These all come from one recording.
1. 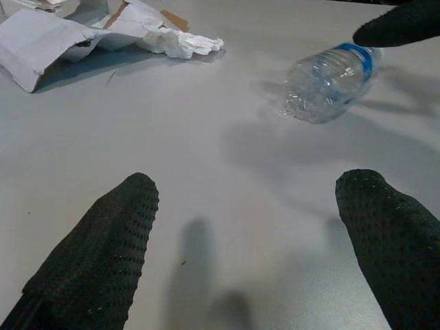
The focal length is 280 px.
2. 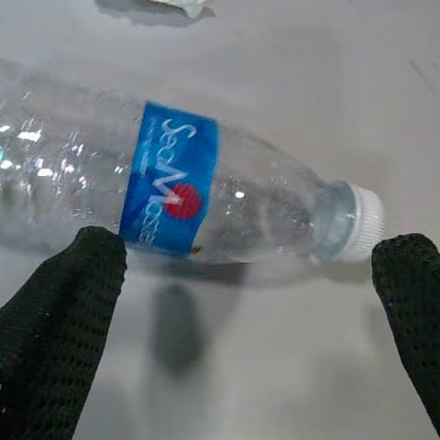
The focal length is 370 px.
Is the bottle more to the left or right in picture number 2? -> left
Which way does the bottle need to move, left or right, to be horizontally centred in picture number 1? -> left
